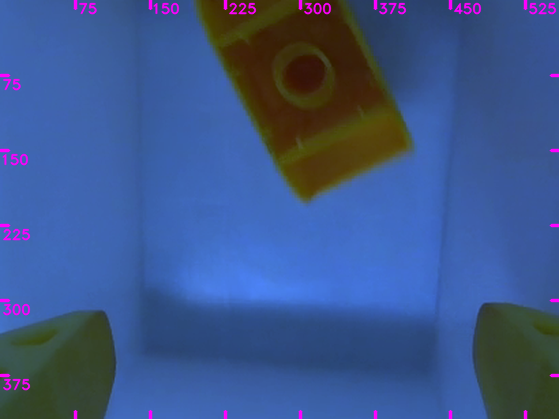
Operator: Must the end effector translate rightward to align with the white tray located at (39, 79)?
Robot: Nope
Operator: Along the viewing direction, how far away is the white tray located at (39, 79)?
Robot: Approximately 4.3 inches
